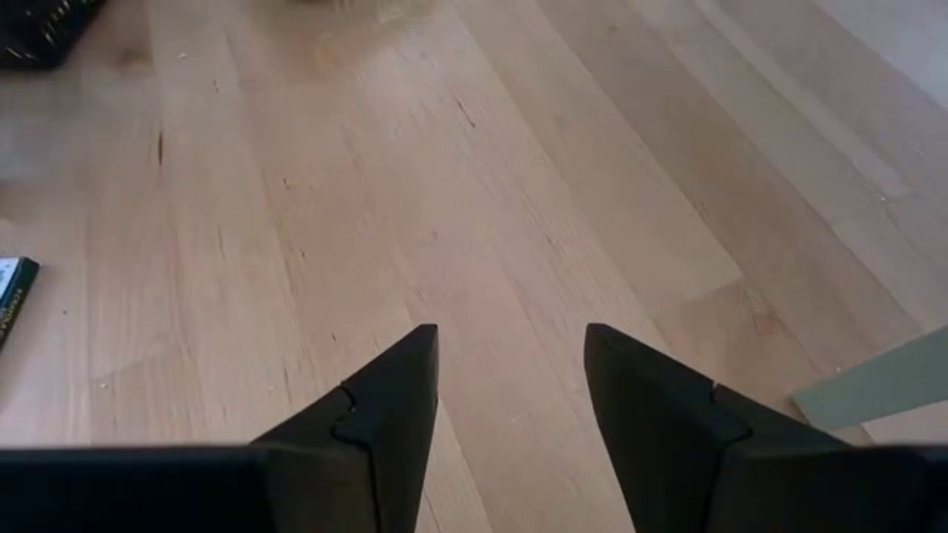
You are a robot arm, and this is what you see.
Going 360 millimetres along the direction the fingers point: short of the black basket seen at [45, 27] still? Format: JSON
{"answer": false}
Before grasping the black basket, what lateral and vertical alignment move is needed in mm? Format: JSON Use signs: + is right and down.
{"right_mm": -275, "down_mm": -89}
